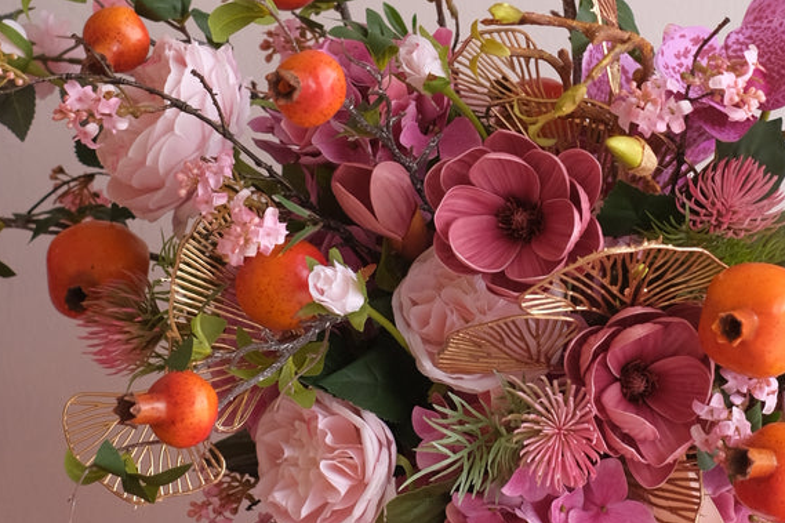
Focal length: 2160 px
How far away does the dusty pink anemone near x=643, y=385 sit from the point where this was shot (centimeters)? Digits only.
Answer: 118.5
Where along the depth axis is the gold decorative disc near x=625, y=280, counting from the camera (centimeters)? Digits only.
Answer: 118.1
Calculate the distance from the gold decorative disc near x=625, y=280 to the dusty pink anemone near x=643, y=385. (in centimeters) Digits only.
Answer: 5.9
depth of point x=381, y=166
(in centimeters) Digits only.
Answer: 120.8
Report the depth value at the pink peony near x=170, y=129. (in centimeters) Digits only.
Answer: 119.9
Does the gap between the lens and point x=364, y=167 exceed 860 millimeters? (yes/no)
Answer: yes
